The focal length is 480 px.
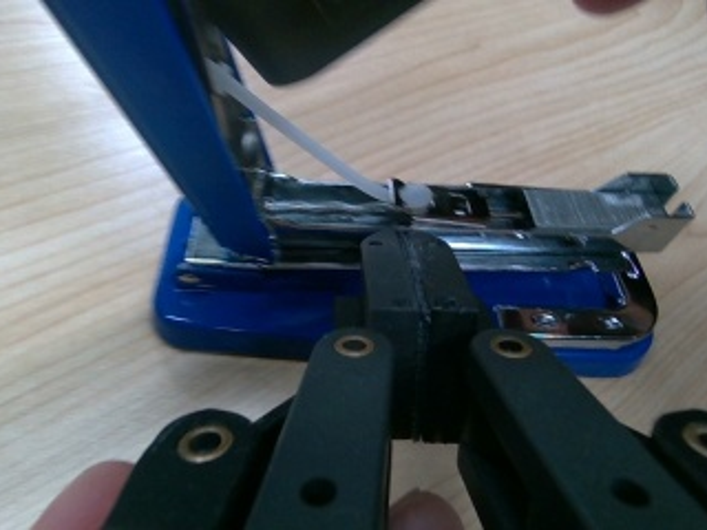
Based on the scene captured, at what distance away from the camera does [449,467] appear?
0.365 feet

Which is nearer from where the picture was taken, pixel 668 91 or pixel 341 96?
pixel 341 96

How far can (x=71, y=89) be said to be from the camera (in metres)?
0.17

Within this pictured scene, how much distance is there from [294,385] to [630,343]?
0.285 feet

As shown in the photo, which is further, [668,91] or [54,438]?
[668,91]

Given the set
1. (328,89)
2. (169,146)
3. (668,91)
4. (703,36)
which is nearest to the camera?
(169,146)

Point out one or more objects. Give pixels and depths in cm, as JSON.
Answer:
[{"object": "metal magazine", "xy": [560, 208], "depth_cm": 12.2}, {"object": "blue stapler", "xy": [217, 316], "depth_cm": 11.5}]

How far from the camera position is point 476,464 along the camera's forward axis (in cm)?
6.1

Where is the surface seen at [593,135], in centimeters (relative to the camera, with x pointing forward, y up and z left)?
(20.1, 5.4, -10.1)

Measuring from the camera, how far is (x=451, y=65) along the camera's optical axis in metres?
0.22

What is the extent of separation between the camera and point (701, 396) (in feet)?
0.43

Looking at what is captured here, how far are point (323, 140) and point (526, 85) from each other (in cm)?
10.6

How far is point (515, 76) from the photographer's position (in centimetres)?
22.2

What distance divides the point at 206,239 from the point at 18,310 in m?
0.05

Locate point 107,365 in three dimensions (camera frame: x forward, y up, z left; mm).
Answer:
(115, -24, 59)

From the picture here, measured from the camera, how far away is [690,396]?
131 millimetres

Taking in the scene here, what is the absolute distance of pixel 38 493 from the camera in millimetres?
97

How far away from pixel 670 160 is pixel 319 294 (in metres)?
0.17
